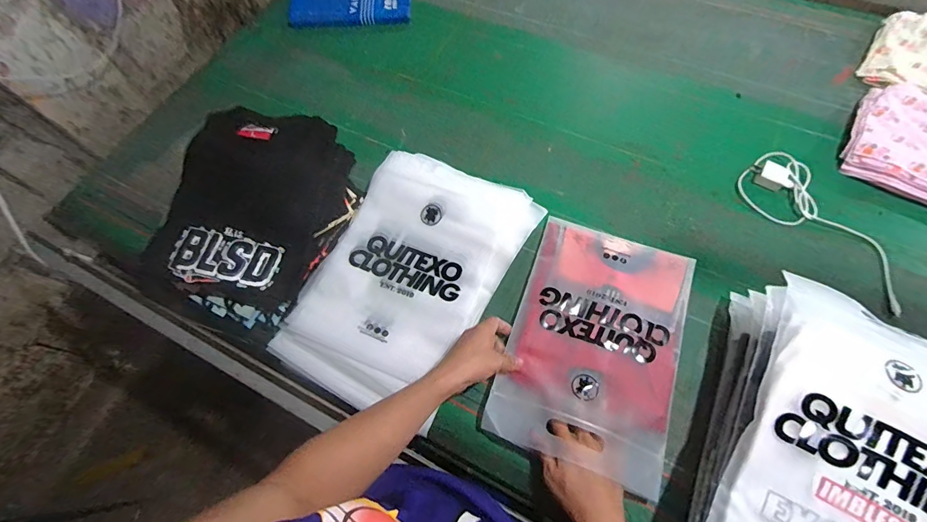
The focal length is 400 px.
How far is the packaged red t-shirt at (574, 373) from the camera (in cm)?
59.7
